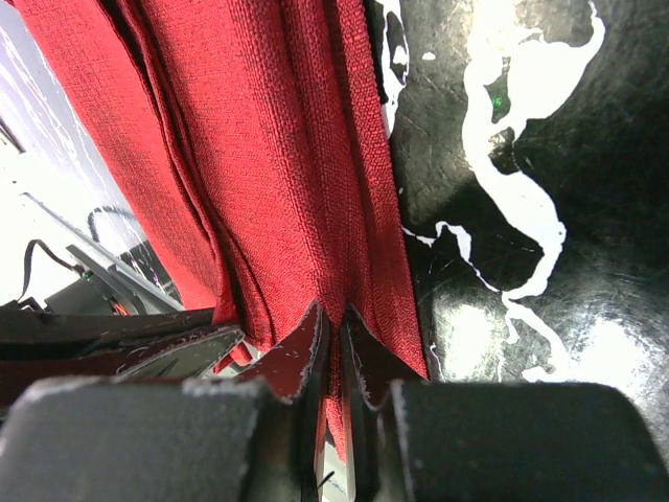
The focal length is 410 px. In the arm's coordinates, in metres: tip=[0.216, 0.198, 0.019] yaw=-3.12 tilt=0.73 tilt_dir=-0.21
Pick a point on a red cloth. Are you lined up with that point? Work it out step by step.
Red cloth: at (231, 112)
Where the gripper would land if lowered vertically: (353, 292)
Offset right in the image ≈ -0.047 m
Offset up in the image ≈ 0.060 m
Image right, in the arm's axes = (cos(yaw), sin(yaw)) = (cos(-3.12), sin(-3.12)) = (-1.000, -0.022)
Image up, in the arm's axes = (-sin(yaw), cos(yaw)) = (0.022, -1.000)
Move = offset right · image right + offset up · image up = -0.047 · (-1.000, -0.022) + 0.060 · (0.022, -1.000) = (0.048, -0.059) m
Goal = tip + move = (0.216, 0.198) + (0.048, -0.059) = (0.264, 0.139) m
Distance to move = √(0.048² + (-0.059)²) = 0.076 m
Lined up (within 0.02 m)? 0.076 ≥ 0.02, so no
